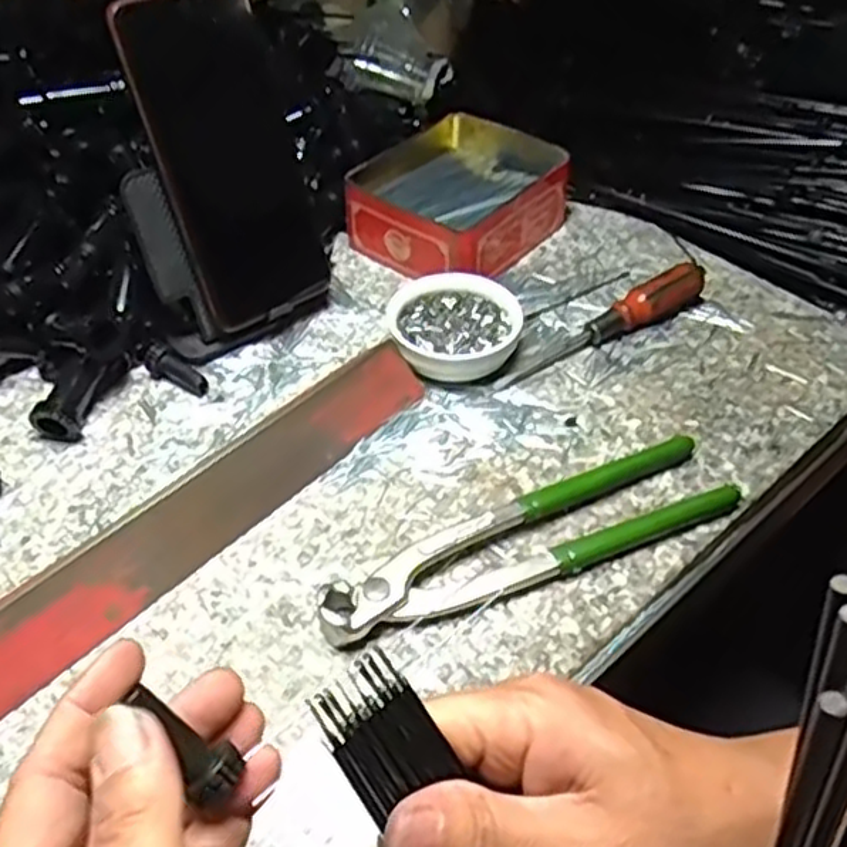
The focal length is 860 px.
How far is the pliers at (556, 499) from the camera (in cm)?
39.1
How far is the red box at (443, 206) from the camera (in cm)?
55.5
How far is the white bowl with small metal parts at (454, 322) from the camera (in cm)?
47.7
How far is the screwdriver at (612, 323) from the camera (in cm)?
48.4
